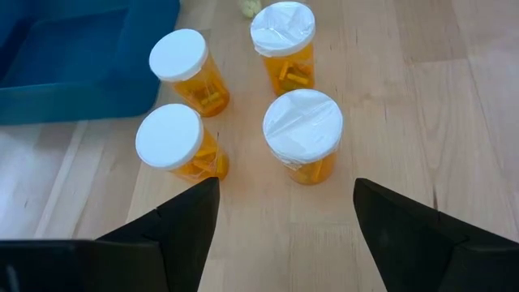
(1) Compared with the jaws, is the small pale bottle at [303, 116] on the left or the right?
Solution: Right, as far as I can tell.
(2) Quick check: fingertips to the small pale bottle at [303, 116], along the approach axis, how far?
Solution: The small pale bottle at [303, 116] is 5.0 cm ahead.
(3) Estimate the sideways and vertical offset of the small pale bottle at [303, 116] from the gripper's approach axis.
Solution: Aligning the claw with the small pale bottle at [303, 116] in the gripper's own frame takes 1.3 cm to the right and 2.1 cm up.
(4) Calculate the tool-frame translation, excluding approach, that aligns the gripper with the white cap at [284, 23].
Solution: Aligning the claw with the white cap at [284, 23] in the gripper frame takes 0.5 cm to the right and 7.5 cm up.
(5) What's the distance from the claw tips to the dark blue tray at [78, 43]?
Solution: That's about 37.7 cm.
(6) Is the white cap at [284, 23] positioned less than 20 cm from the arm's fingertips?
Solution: Yes
